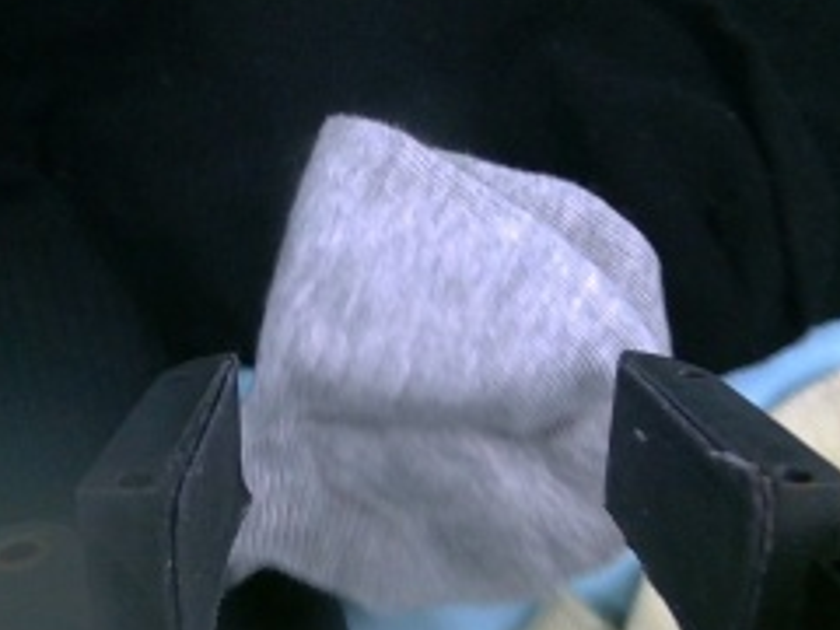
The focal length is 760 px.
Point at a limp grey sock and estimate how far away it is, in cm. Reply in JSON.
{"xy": [467, 295], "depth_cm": 11.3}
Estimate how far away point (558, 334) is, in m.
0.11
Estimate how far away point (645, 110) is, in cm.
13.5
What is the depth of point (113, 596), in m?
0.07
